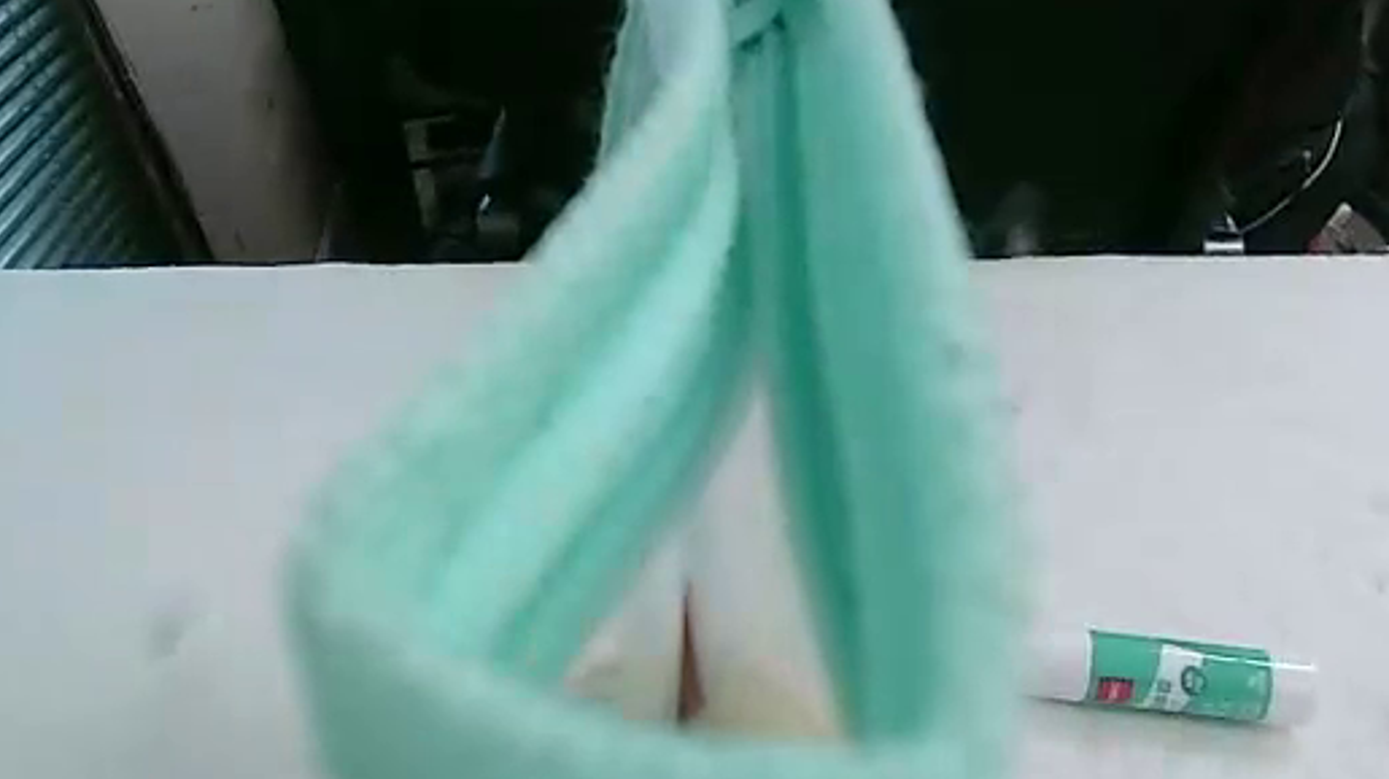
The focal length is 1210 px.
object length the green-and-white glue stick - 3.0in
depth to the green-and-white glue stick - 13.0in
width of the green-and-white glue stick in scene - 0.7in
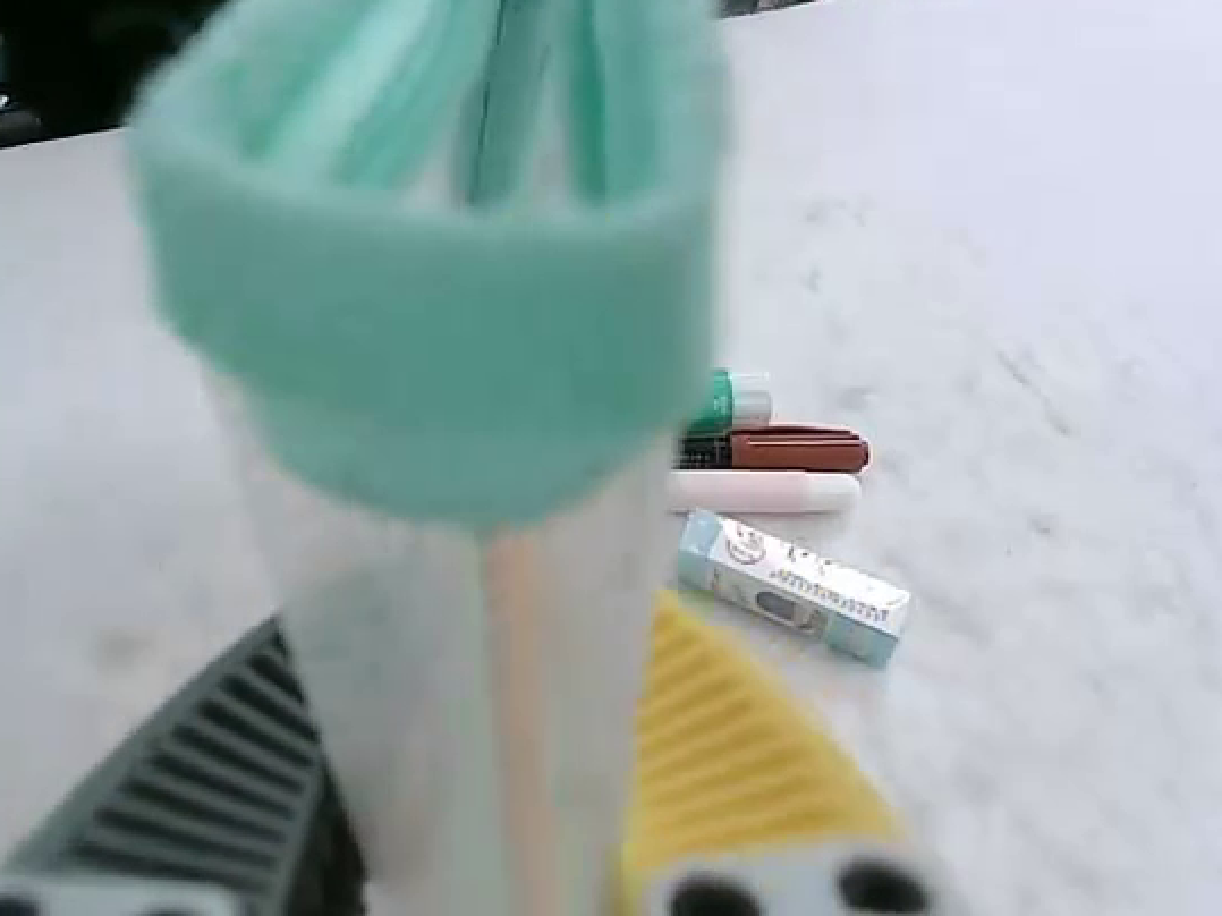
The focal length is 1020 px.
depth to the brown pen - 12.3in
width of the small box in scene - 0.8in
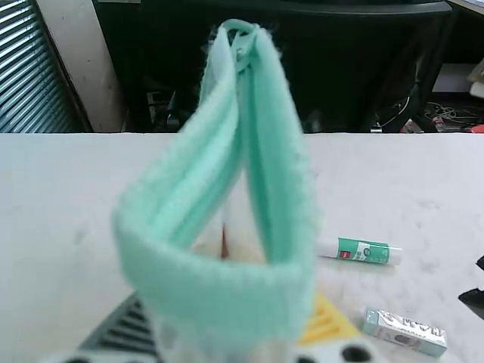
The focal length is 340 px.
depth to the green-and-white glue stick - 12.9in
